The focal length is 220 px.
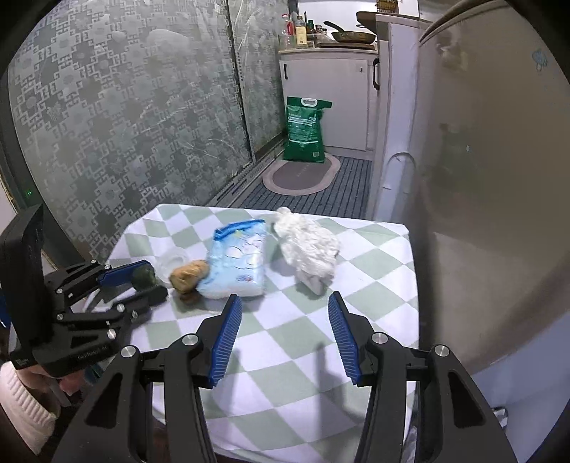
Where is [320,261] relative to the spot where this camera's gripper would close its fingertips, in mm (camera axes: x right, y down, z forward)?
(26, -20, 34)

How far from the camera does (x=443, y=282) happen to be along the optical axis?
0.444ft

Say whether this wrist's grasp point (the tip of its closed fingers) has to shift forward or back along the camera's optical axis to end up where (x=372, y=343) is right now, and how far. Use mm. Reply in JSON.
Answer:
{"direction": "back", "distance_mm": 57}

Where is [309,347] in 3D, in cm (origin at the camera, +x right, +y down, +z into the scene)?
(1.6, 7.2, 13.4)

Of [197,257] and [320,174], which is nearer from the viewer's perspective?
[197,257]

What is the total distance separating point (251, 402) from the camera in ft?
0.345

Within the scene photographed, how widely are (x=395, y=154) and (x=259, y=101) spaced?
97.2 centimetres

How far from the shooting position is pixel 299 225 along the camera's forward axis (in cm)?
18.8

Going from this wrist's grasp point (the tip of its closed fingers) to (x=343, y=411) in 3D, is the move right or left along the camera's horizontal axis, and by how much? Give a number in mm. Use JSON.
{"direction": "right", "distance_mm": 33}

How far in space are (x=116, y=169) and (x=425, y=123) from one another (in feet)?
2.289

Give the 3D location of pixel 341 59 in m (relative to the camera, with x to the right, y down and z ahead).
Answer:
(0.318, -1.025, 0.895)

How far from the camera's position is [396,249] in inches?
7.02

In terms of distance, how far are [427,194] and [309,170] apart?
1074 millimetres

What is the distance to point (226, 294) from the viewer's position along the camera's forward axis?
6.42 inches

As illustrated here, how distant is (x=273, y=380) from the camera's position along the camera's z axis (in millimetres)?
117

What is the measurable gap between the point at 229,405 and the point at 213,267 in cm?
11.7

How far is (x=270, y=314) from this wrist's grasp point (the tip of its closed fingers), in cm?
3.7

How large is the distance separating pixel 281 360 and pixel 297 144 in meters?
1.320

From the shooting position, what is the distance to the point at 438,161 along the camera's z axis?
0.184 m

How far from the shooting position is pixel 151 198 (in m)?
0.587

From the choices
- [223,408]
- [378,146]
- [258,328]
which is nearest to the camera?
[223,408]

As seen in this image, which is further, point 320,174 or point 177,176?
point 320,174

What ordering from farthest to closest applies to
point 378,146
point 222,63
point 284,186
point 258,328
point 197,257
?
point 284,186 → point 222,63 → point 378,146 → point 197,257 → point 258,328

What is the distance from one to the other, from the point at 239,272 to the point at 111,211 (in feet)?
1.784

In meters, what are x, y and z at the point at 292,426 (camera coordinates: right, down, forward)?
(0.004, 0.109, 0.093)

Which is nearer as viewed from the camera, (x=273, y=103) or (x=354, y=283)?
(x=354, y=283)

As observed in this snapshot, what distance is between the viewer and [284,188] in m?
1.122
